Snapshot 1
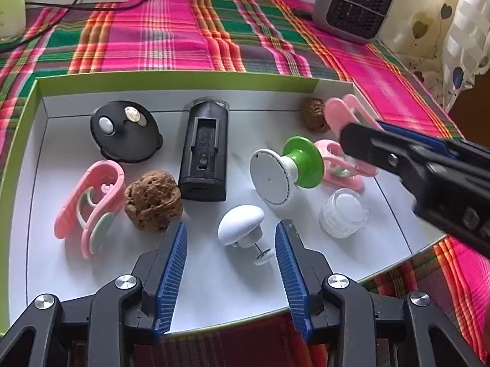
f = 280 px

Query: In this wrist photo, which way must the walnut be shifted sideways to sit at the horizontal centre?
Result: right
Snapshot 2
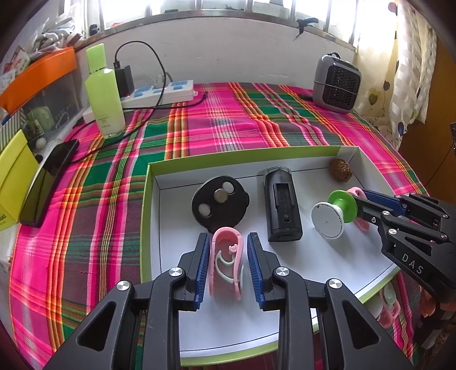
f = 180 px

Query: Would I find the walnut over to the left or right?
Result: right
